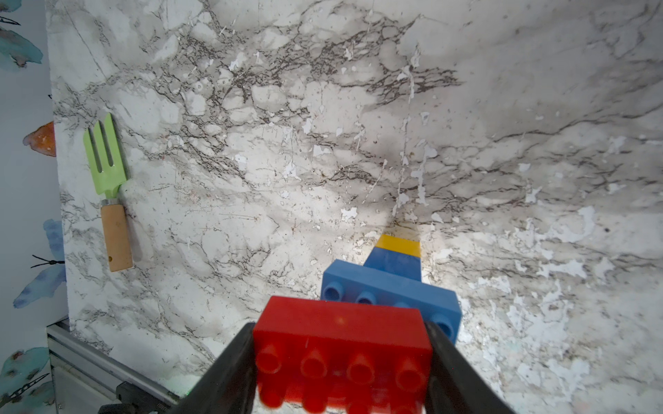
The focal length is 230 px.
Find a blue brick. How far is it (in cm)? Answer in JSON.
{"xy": [357, 283], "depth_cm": 10.1}
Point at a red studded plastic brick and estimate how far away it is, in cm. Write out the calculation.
Position in the image: (342, 355)
Opposite edges: (255, 351), (429, 366)
Size in the image = √((429 − 255)² + (366 − 351)²) = 175 px
Actual size ≈ 5.3 cm
Distance = focal length × actual size / size in the image = 230 × 5.3 / 175 = 7.0 cm
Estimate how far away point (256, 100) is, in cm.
22.9
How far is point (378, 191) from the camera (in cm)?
19.9
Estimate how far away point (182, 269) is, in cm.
29.1
